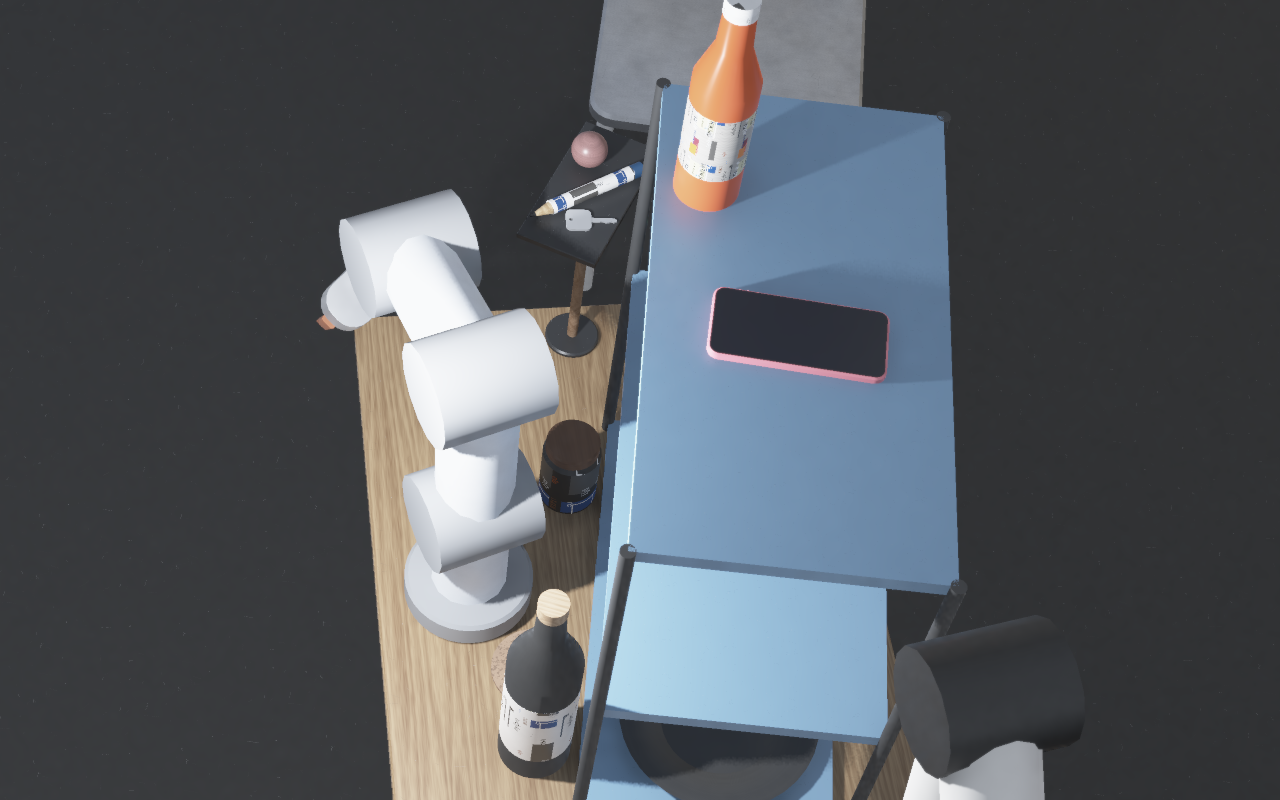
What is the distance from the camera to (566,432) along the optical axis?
7.252ft

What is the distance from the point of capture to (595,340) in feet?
7.892

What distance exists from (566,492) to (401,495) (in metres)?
0.189

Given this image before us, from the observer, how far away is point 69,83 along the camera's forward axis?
3.760 meters

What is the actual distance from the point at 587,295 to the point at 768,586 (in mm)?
1747

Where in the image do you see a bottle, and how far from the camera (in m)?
(541, 692), 1.933 m

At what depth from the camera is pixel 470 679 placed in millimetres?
2144

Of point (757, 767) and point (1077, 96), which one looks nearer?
point (757, 767)

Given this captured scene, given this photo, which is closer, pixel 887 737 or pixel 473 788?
pixel 887 737

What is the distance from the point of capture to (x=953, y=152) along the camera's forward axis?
3.893m

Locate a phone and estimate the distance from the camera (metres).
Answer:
(798, 335), 1.719 metres

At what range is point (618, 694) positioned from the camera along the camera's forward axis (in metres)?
1.827

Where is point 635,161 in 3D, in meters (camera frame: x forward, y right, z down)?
(2.228, -0.005, -0.262)

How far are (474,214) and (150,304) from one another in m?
0.599

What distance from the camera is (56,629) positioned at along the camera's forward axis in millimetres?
3125

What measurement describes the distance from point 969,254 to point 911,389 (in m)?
2.093

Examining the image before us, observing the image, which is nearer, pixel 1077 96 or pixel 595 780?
pixel 595 780

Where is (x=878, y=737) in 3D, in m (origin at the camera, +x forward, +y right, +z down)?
(1.830, 0.215, 0.304)

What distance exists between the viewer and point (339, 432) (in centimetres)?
338.4
